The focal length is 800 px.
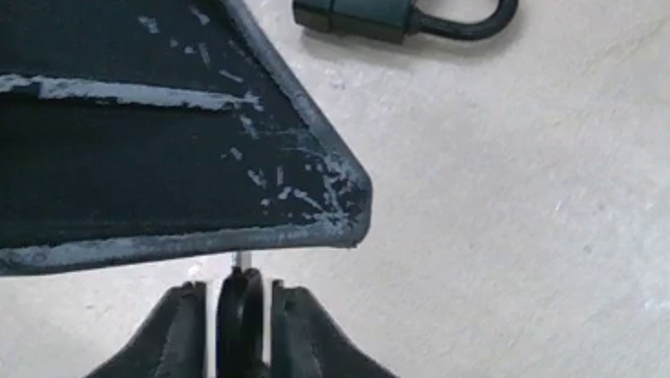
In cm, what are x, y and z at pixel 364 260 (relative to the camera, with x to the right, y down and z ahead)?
(1.0, 2.8, 31.8)

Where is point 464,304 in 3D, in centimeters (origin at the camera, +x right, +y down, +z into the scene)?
(4.8, 4.3, 30.9)

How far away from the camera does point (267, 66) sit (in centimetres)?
12.9

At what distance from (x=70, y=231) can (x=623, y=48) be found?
280mm

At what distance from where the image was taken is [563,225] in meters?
0.314

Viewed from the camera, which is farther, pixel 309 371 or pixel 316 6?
pixel 316 6

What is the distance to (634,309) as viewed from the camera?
0.992 ft

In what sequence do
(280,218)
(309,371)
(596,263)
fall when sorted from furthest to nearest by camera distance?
1. (596,263)
2. (280,218)
3. (309,371)

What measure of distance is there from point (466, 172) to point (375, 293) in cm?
6.0

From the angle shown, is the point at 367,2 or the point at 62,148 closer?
the point at 62,148

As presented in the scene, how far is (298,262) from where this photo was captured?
32.0cm

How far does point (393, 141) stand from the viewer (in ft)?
1.087

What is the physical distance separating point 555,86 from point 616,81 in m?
0.023

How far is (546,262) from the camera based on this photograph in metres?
0.311

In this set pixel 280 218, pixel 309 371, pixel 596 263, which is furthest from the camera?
pixel 596 263

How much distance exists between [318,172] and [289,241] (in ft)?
0.044

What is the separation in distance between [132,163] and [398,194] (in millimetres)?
215

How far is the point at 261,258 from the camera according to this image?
324mm

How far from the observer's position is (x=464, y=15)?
0.344 meters

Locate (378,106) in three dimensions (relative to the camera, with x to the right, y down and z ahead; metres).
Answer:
(0.017, -0.035, 0.336)

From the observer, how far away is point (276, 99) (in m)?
0.132

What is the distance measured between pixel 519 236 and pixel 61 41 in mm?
237

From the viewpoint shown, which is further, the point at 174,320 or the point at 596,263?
the point at 596,263
